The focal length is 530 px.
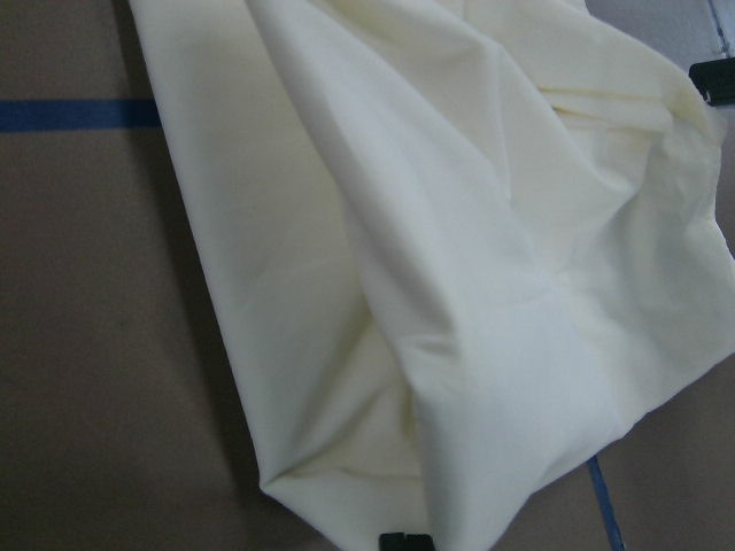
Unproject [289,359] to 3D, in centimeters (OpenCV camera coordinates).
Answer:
(-2.7, 2.8, 18.6)

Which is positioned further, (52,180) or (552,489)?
(552,489)

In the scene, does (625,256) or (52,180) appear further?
(625,256)

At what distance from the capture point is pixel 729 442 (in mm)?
368

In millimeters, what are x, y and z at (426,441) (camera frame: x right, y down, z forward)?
(18, 50, 164)

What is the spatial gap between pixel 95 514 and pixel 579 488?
0.722 ft

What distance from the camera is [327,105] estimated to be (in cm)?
16.7

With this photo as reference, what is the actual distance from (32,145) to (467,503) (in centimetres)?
16.8

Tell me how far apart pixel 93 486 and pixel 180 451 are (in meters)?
0.025

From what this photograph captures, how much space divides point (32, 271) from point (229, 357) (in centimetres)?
6.2

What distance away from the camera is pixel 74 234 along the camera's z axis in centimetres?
15.8

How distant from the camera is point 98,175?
0.540ft

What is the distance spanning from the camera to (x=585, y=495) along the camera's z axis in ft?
0.879

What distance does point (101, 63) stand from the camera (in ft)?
0.565

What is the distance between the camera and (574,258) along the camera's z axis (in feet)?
0.906

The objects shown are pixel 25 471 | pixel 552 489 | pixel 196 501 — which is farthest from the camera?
pixel 552 489

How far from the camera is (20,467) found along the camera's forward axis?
5.50 inches

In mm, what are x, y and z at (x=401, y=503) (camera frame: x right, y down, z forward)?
(11, 74, 175)

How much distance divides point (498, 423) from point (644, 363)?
6.90 inches

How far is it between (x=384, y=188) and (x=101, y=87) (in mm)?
96

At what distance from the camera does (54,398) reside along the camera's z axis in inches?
5.79

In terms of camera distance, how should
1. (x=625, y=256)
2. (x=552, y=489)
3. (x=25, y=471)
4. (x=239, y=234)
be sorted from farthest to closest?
1. (x=625, y=256)
2. (x=552, y=489)
3. (x=239, y=234)
4. (x=25, y=471)

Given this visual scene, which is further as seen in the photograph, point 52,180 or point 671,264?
point 671,264
